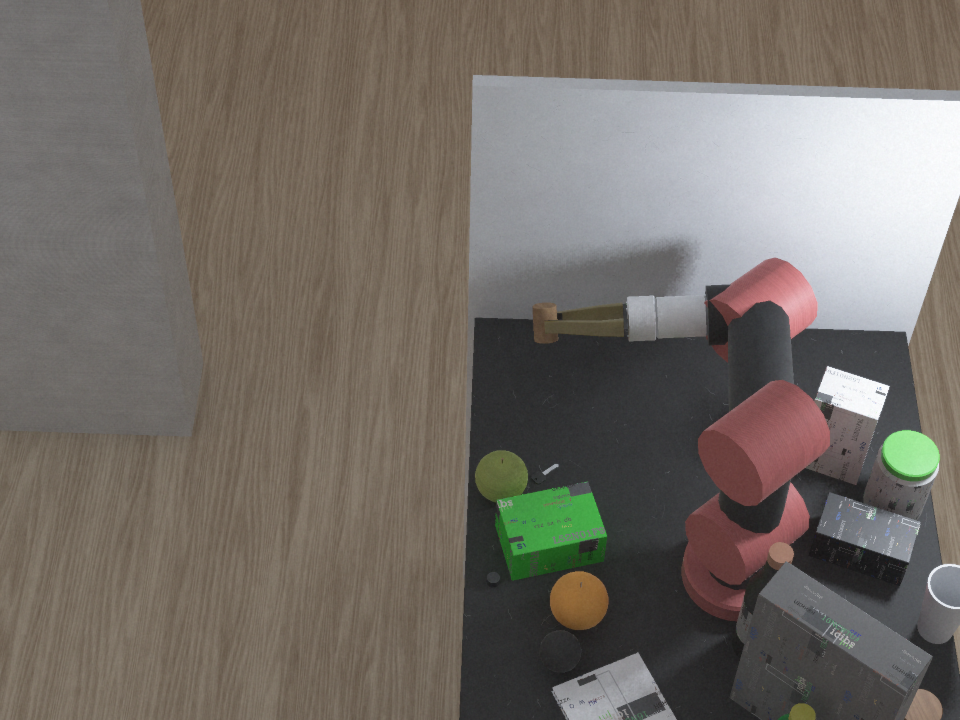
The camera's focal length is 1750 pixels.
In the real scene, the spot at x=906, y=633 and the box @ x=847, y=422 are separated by 1 foot, point to point.
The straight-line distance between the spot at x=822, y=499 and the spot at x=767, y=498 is 1 foot.
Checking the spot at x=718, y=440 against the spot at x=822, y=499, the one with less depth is the spot at x=718, y=440.
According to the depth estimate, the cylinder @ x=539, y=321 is 8 feet from the camera.
